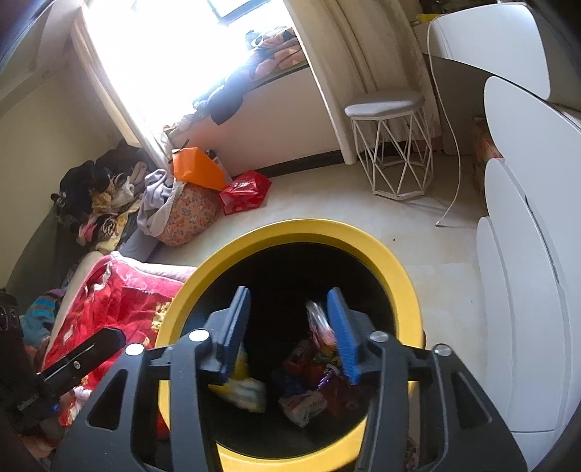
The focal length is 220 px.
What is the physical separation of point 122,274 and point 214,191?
1.183 m

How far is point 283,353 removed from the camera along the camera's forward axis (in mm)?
328

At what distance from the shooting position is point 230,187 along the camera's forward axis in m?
1.466

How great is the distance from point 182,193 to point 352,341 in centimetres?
146.5

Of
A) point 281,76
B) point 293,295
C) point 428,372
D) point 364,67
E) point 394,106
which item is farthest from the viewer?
point 281,76

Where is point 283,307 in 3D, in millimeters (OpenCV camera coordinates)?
(-7, 100, 311)

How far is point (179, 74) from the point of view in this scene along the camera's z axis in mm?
1338

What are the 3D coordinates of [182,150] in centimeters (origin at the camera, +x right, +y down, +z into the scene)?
(-71.4, -58.5, 128.6)

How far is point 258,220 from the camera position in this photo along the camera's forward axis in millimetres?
1286

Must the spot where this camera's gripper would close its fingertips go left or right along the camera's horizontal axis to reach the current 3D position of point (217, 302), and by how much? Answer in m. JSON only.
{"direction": "left", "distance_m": 0.092}

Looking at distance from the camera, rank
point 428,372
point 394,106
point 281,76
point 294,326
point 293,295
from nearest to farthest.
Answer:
point 428,372 < point 293,295 < point 294,326 < point 394,106 < point 281,76

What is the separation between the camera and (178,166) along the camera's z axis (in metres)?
1.279

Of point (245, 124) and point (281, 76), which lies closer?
point (281, 76)

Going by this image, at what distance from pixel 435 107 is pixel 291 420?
124.8 centimetres

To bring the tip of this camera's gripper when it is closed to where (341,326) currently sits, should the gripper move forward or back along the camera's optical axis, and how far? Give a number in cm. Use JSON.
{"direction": "back", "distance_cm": 4.1}

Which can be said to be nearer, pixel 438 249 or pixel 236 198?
pixel 438 249

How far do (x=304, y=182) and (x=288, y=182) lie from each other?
137mm

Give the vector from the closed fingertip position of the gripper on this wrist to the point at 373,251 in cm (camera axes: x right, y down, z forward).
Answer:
(7.2, -2.5, 5.6)

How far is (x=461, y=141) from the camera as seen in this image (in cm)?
80.7

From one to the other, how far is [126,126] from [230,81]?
104.2 cm

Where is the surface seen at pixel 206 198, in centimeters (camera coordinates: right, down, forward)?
(-57.1, -28.0, 145.5)

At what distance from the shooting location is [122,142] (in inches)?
58.44

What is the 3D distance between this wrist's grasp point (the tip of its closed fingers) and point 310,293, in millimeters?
170

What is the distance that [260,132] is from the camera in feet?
4.295

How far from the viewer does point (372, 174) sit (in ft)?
3.369

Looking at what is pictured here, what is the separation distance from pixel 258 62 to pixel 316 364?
1342mm
